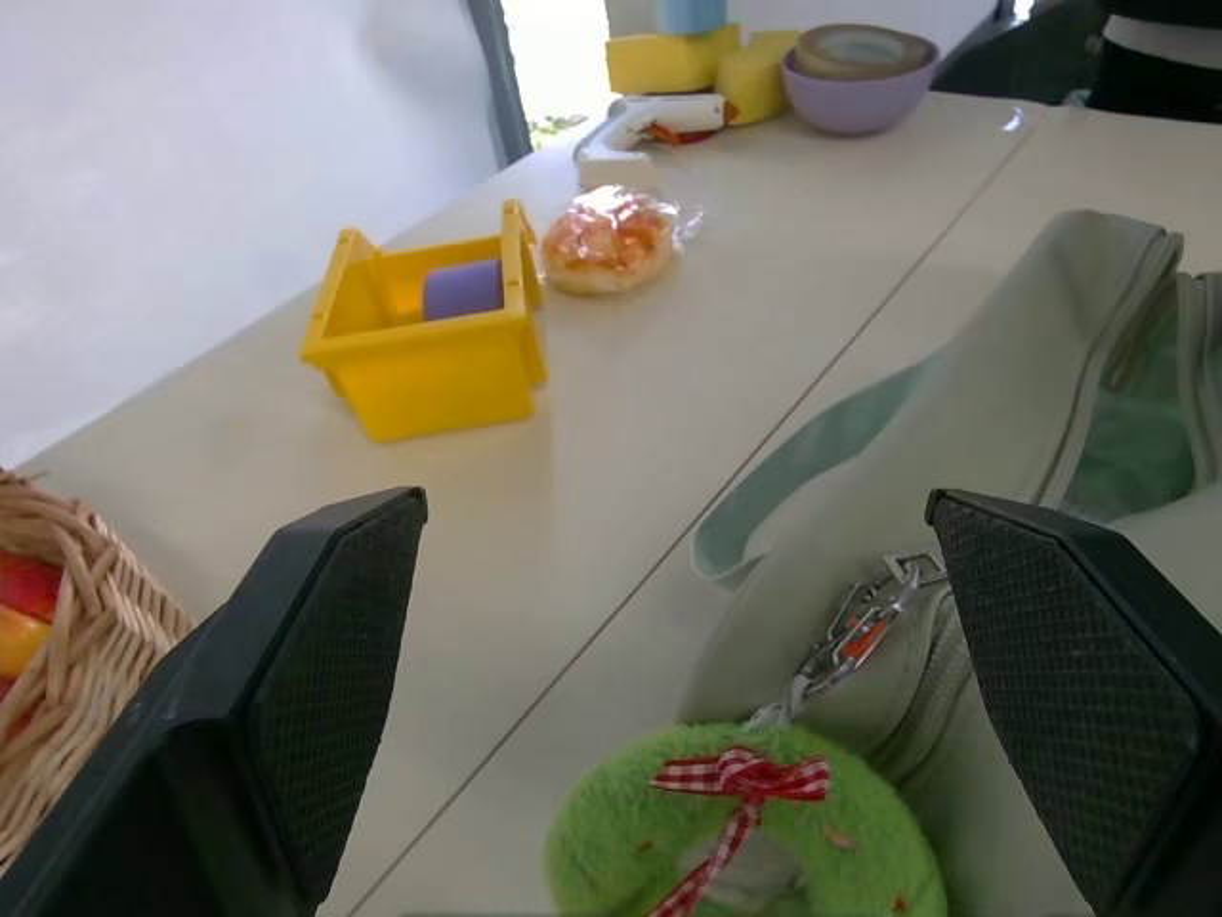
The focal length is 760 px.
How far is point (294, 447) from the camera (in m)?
0.454
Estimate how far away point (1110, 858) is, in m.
0.067
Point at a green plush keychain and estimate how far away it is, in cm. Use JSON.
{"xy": [707, 820], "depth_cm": 16.4}
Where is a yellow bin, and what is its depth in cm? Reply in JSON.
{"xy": [413, 377], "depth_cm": 41.3}
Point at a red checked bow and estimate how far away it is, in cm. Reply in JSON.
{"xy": [745, 774], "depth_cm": 16.1}
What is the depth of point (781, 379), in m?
0.441
